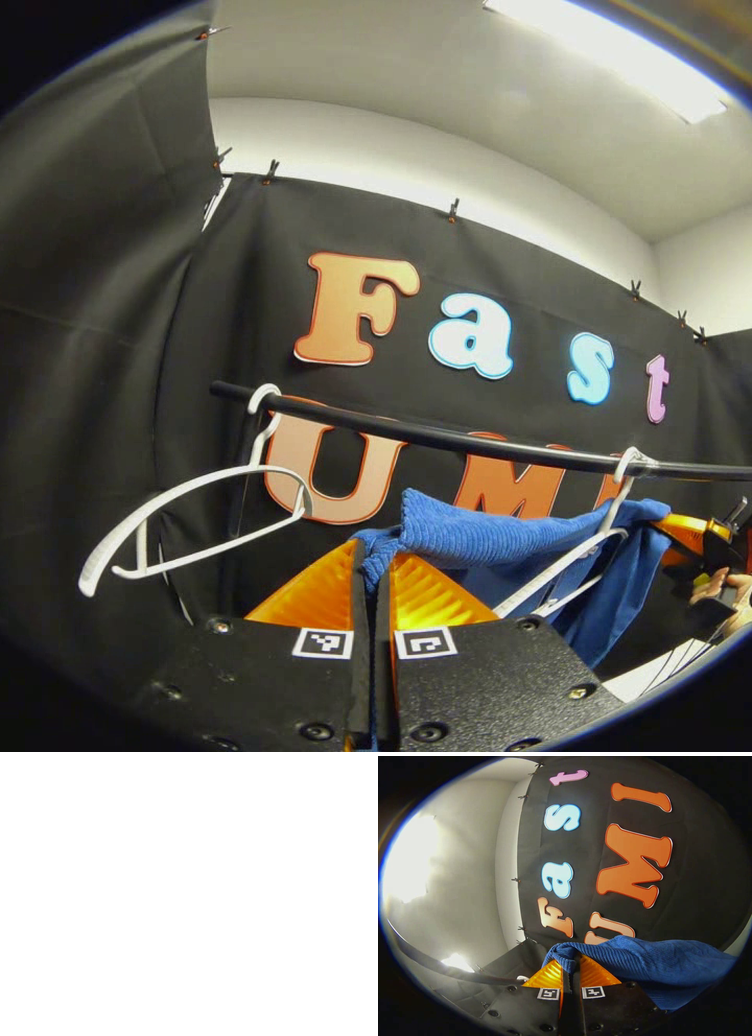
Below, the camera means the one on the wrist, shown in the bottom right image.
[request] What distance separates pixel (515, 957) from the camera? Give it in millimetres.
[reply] It's about 950 millimetres away.
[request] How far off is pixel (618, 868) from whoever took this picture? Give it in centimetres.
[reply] Somewhere near 52.1 centimetres.
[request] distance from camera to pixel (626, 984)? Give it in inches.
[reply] I'd estimate 2.4 inches.
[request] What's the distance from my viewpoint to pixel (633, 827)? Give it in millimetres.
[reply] Around 405 millimetres.
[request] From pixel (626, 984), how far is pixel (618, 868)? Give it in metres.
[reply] It's about 0.547 metres.
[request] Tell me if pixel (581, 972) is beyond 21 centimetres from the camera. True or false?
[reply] False
